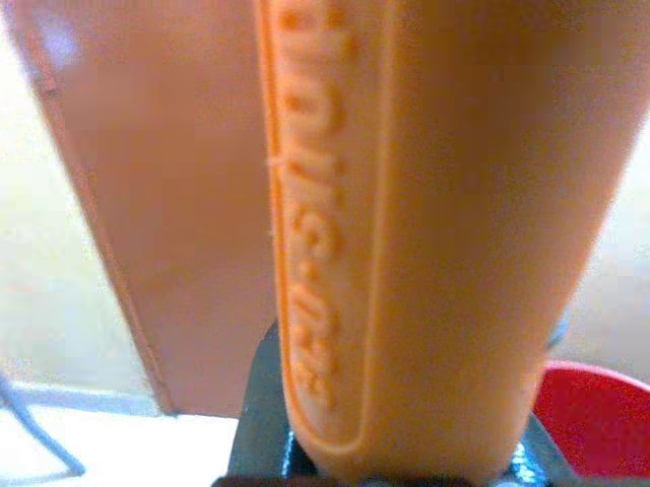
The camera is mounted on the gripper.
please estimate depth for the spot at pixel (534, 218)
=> 4.8 cm
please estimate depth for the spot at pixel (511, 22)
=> 4.0 cm
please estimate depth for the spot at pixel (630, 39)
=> 4.2 cm
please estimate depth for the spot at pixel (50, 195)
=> 83.2 cm
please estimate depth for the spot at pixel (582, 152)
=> 4.6 cm
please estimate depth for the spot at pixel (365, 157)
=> 4.9 cm
